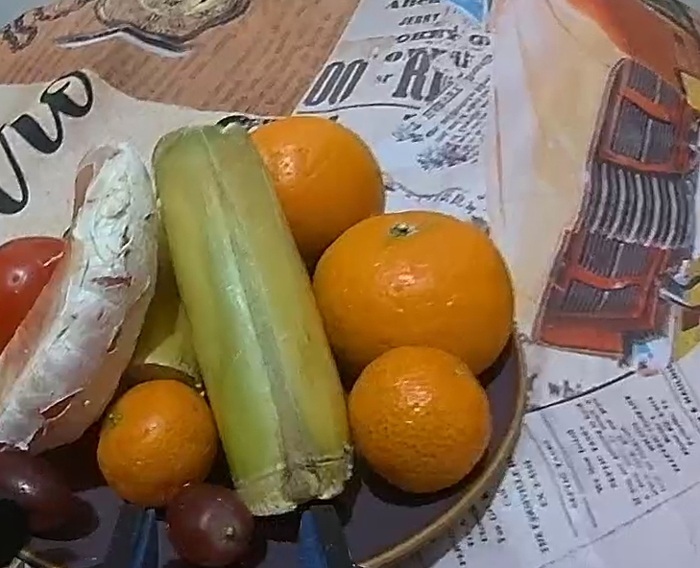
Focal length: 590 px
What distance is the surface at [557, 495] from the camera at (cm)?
Approximately 15.6 centimeters.

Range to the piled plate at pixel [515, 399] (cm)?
That's 17.0 centimeters.

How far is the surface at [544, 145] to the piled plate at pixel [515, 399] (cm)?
Approximately 16.5 centimeters.

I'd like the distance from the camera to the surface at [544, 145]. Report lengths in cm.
About 28.7 centimeters from the camera.

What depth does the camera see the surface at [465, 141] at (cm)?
Somewhere near 30.0 centimeters.

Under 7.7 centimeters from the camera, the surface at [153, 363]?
no

